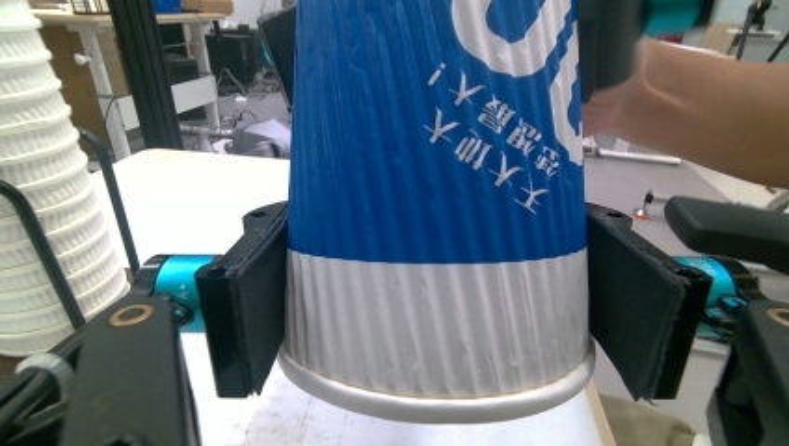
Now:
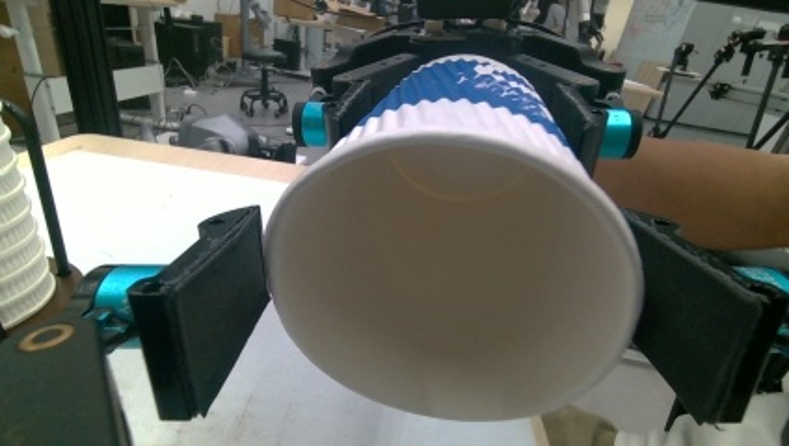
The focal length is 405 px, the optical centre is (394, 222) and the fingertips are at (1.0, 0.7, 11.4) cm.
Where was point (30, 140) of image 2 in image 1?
[105, 163]
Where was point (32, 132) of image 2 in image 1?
[104, 154]
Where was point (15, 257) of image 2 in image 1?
[89, 251]
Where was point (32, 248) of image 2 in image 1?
[102, 244]
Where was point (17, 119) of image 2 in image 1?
[91, 144]
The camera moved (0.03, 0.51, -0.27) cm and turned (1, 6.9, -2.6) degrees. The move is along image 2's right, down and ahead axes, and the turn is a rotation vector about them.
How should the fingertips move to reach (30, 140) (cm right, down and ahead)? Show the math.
Same point in image 1: (105, 163)
Lens distortion: small
Corrected for the turn = (105, 163) rotated by (-1, -6.9, 2.6) degrees = (28, 149)
Shift in y = 149 − 140 = 9 px, too small to triangulate
Depth ≈ 23.7 cm
Right of the camera ≈ -21.5 cm
Down from the camera ≈ -4.9 cm
From the fingertips = (right, down, depth) − fingertips = (-21.5, -4.9, 23.7) − (1.0, 0.7, 11.4) = (-22.5, -5.6, 12.3) cm
Between the fingers? no
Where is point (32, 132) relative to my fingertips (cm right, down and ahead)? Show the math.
Same point in image 1: (104, 154)
Lens distortion: small
Corrected for the turn = (104, 154) rotated by (-1, -6.9, 2.6) degrees = (28, 139)
Shift in y = 139 − 132 = 7 px, too small to triangulate
Depth ≈ 23.7 cm
Right of the camera ≈ -21.4 cm
Down from the camera ≈ -5.3 cm
From the fingertips = (right, down, depth) − fingertips = (-21.4, -5.3, 23.7) − (1.0, 0.7, 11.4) = (-22.4, -6.0, 12.3) cm
Between the fingers? no
